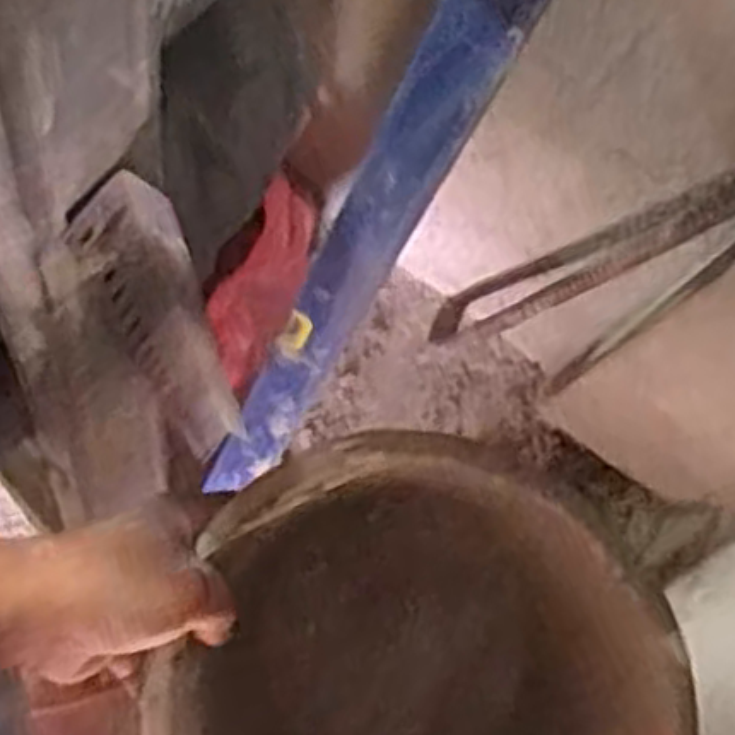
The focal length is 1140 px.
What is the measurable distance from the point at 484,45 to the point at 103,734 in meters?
0.873

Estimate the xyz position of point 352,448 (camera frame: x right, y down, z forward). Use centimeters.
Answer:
(-0.8, 3.7, 55.7)

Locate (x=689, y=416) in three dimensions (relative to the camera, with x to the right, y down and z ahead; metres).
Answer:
(0.289, 0.039, 1.076)

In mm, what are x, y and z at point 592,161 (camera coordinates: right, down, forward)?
(165, -154, 845)

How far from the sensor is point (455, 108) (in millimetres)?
658

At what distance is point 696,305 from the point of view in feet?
2.710

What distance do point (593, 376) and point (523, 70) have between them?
45.0cm

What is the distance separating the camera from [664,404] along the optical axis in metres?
1.093

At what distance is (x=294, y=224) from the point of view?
3.649 feet

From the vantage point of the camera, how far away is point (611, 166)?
83.2 cm

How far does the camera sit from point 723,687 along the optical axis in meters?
0.899

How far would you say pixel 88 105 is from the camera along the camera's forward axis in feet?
1.187

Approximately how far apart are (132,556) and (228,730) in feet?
0.789

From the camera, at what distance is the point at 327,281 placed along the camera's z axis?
837 mm

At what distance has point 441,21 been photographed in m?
0.602

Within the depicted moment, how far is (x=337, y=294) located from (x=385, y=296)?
0.550 m
